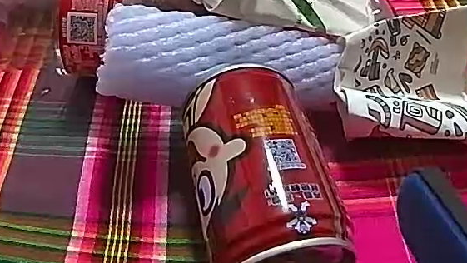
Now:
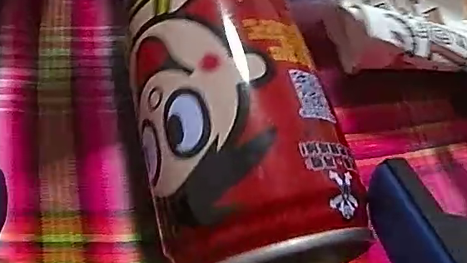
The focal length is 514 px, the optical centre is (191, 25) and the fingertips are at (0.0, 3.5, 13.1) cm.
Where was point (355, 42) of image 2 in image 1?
[345, 117]
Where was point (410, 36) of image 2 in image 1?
[385, 112]
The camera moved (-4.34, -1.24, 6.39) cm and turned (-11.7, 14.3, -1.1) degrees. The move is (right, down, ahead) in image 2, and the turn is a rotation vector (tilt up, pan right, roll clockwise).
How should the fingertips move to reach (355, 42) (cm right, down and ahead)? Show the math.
Match in image 1: (345, 117)
Lens distortion: small
Corrected for the turn = (345, 117) rotated by (11.7, -14.3, 1.1) degrees = (210, 11)
Shift in x = 210 - 355 = -145 px
Pixels from centre = 210 - 191 = 19 px
Depth = (focal length * move right - pixels from centre * move ahead) / shift = (514 * (-4.34) - 19 * 6.39) / (-145) = (-2230.76 - 121.41) / (-145) = -2352.17 / (-145) = 16.2 cm
Right of the camera ≈ 5.4 cm
Down from the camera ≈ 0.5 cm
From the fingertips = (right, down, depth) - fingertips = (5.4, 0.5, 16.2) - (0.0, 3.5, 13.1) = (5.4, -3.0, 3.1) cm
Is that point where the fingertips would close? no
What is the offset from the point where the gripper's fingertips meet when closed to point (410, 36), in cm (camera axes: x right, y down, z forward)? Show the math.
Match in image 1: (385, 112)
Lens distortion: large, but it mostly cancels out here
Corrected for the turn = (385, 112) rotated by (11.7, -14.3, 1.1) degrees = (246, 6)
Shift in x = 246 - 410 = -164 px
Pixels from centre = 246 - 191 = 55 px
Depth = (focal length * move right - pixels from centre * move ahead) / shift = (514 * (-4.34) - 55 * 6.39) / (-164) = (-2230.76 - 351.45) / (-164) = -2582.21 / (-164) = 15.7 cm
Right of the camera ≈ 7.2 cm
Down from the camera ≈ 0.3 cm
From the fingertips = (right, down, depth) - fingertips = (7.2, 0.3, 15.7) - (0.0, 3.5, 13.1) = (7.2, -3.2, 2.6) cm
Is that point where the fingertips would close? no
